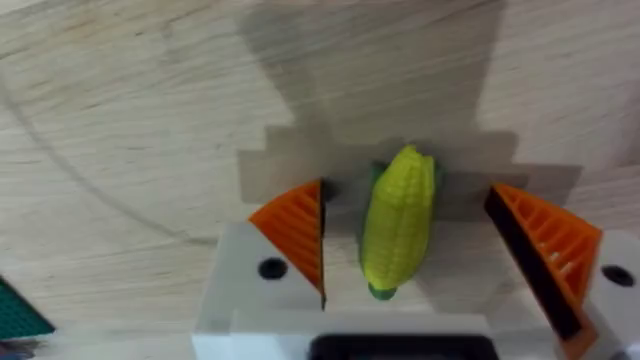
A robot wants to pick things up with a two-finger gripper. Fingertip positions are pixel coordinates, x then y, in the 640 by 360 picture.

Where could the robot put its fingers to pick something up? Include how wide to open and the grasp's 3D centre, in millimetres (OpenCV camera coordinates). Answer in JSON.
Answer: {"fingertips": [[341, 213], [443, 215]], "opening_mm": 56, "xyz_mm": [41, 17, 201]}

